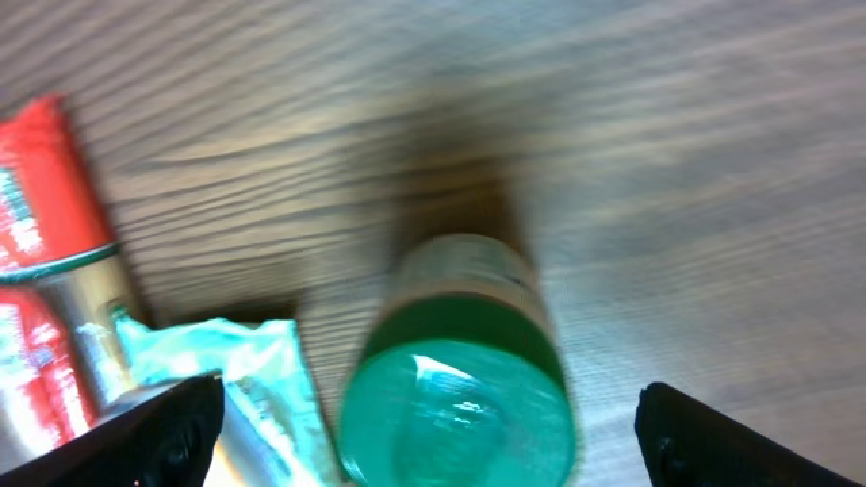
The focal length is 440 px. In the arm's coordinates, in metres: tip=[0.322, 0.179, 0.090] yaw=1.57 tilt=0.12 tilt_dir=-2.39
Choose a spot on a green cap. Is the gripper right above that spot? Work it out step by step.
Green cap: at (458, 392)
Going straight down, the gripper lands at: (430, 390)
Error right in the image ~ 0.006 m
Error up in the image ~ 0.000 m
Image right, in the arm's axes = (cos(yaw), sin(yaw)) = (cos(1.57), sin(1.57)) = (0.001, 1.000)
Image up, in the arm's axes = (-sin(yaw), cos(yaw)) = (-1.000, 0.001)
Move = error right * image right + error up * image up = 0.006 * (0.001, 1.000) + 0.000 * (-1.000, 0.001) = (0.000, 0.006) m
New position = tip + move = (0.322, 0.179) + (0.000, 0.006) = (0.322, 0.185) m
Distance to move = sqrt(0.000**2 + 0.006**2) = 0.006 m
Lined up (within 0.02 m)? 0.006 < 0.02, so yes
